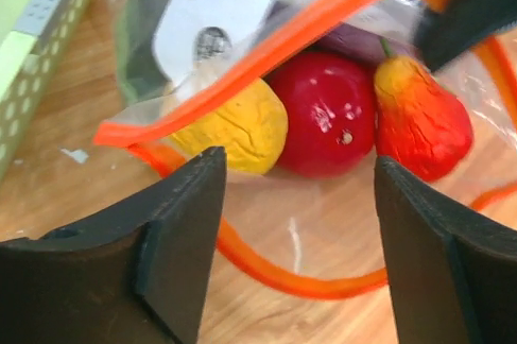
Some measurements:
After a horizontal flip of the picture, which one should I tell a viewer is the rightmost, the red fruit located at (322, 113) or the orange-red fruit located at (419, 118)?

the red fruit

Horizontally in the camera view, the space between the orange-red fruit located at (419, 118) and the red fruit located at (322, 113) lies on which side of the orange-red fruit located at (419, 118), left or right?

left

